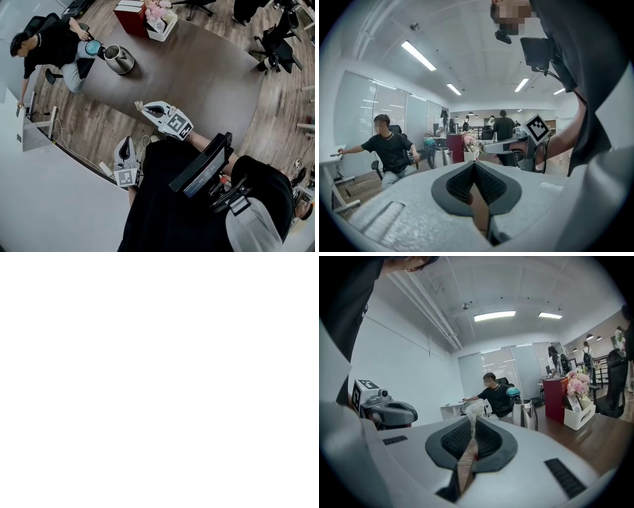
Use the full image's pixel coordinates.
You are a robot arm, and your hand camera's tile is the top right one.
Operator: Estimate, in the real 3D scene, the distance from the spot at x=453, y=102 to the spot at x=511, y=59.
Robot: 4.31 metres.
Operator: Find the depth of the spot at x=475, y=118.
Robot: 5.47 metres.
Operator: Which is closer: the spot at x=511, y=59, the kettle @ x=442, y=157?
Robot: The kettle @ x=442, y=157.
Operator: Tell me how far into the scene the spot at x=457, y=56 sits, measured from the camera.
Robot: 2.30 metres.
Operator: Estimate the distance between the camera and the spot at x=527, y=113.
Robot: 4.78 metres.
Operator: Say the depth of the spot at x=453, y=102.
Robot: 5.20 metres.
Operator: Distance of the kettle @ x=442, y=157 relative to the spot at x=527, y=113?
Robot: 6.02 metres.
